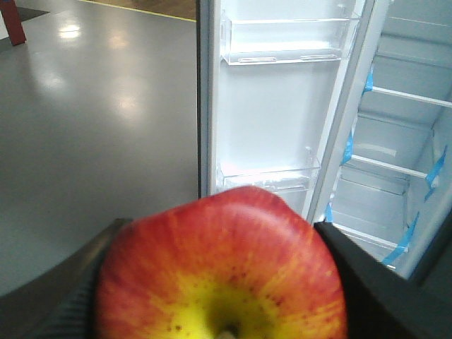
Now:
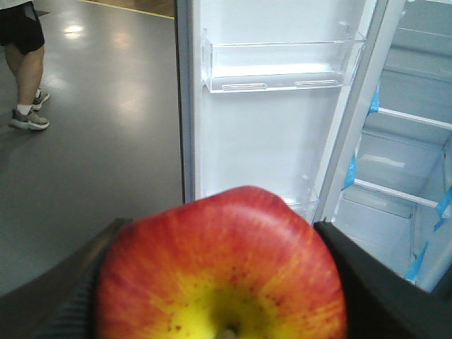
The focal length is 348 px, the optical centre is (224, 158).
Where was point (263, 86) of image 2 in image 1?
[274, 59]
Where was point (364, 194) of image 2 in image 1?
[360, 174]
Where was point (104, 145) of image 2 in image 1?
[109, 136]
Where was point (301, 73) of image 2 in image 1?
[305, 49]
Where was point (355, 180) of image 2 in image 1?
[352, 156]
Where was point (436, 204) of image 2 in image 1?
[426, 175]
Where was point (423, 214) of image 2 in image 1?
[414, 188]
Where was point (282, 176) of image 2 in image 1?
[287, 147]
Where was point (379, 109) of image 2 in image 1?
[373, 88]
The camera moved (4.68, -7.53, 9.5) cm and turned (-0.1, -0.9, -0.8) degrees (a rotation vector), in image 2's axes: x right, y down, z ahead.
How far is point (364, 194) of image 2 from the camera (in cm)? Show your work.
In image 1: (360, 174)
Lens distortion: small
With the camera's turn undone = (360, 174) rotated by (0.1, 0.9, 0.8) degrees = (366, 175)
Parallax in y = 175 - 194 = -19 px
Pixels from centre = 175 - 158 = 17 px
Depth = (focal length * move down - pixels from centre * move ahead) / parallax = (348 * (-7.53) - 17 * 9.5) / (-19) = (-2620.44 - 161.5) / (-19) = -2781.94 / (-19) = 146.4 cm
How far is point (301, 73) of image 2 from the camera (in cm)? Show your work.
In image 1: (305, 49)
Lens distortion: small
With the camera's turn undone = (305, 49) rotated by (0.1, 0.9, 0.8) degrees = (312, 49)
Parallax in y = 49 - 73 = -24 px
Pixels from centre = 49 - 158 = -109 px
Depth = (focal length * move down - pixels from centre * move ahead) / parallax = (348 * (-7.53) - (-109) * 9.5) / (-24) = (-2620.44 - (-1035.5)) / (-24) = -1584.94 / (-24) = 66.0 cm
